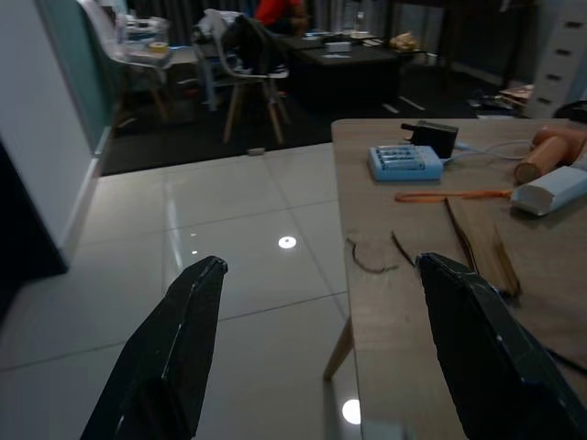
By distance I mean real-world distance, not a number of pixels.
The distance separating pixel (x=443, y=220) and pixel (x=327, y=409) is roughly 77.2 cm.
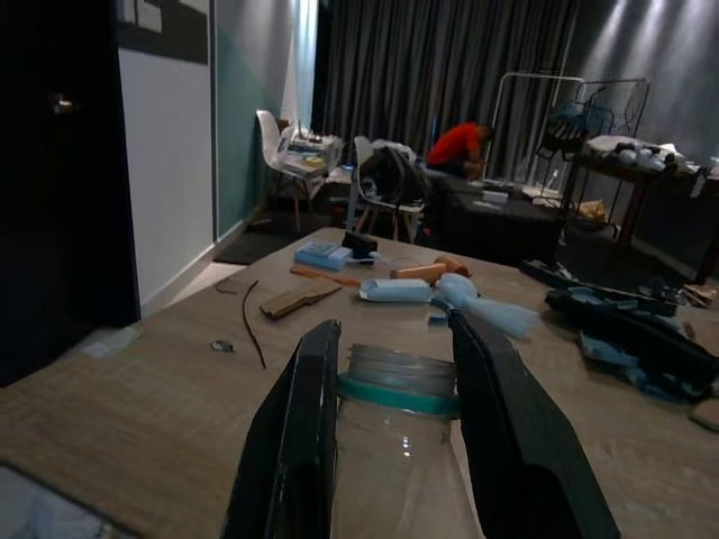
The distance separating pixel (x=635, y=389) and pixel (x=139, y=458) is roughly 46.4 cm.
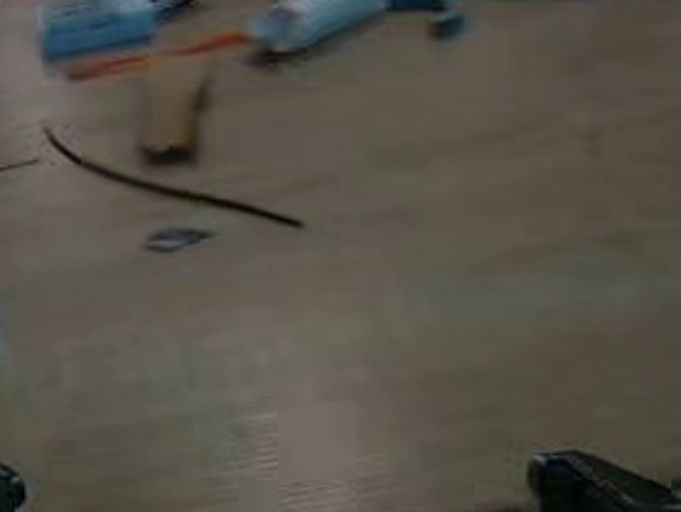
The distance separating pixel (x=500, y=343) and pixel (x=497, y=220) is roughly 8.7 cm.
